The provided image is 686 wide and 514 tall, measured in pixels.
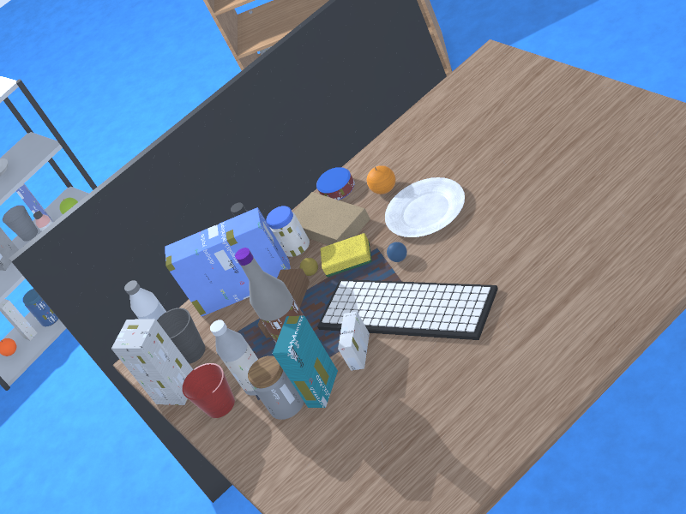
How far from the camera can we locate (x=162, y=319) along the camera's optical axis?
2346 millimetres

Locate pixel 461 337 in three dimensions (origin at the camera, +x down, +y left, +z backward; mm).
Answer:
(153, -227, -2106)

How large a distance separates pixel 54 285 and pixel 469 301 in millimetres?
1034

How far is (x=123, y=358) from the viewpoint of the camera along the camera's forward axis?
2.203 m

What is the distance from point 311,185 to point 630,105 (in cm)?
91.9

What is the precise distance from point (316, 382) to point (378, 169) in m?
0.593

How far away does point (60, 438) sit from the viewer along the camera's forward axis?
362.0 centimetres

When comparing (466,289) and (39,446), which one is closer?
(466,289)

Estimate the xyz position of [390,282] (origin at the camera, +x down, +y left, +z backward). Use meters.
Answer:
(0.052, -0.098, -2.276)

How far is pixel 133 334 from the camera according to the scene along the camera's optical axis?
7.186 feet

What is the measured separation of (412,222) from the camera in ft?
7.861

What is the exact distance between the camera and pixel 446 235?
2334 mm

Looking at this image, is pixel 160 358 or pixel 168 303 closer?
pixel 160 358

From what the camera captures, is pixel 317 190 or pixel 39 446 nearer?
pixel 317 190

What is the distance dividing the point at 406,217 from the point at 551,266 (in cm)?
38.9

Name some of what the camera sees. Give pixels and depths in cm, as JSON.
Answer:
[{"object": "jar", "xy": [288, 230], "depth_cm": 241.4}, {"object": "cup", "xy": [183, 333], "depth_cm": 228.8}]

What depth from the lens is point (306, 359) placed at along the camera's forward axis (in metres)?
2.066

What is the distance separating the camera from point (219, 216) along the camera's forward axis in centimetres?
282.0
